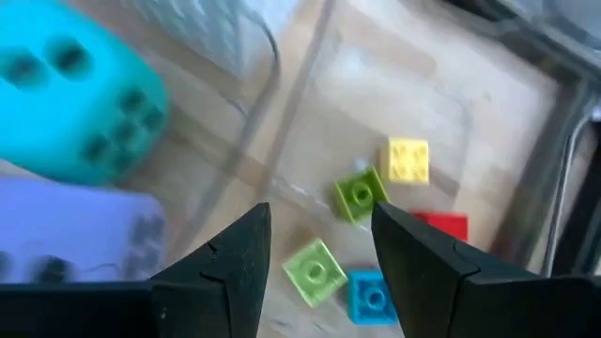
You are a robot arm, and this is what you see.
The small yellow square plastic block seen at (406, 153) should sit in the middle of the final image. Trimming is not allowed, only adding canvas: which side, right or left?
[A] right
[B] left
A
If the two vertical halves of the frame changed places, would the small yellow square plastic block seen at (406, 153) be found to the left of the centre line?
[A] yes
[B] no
A
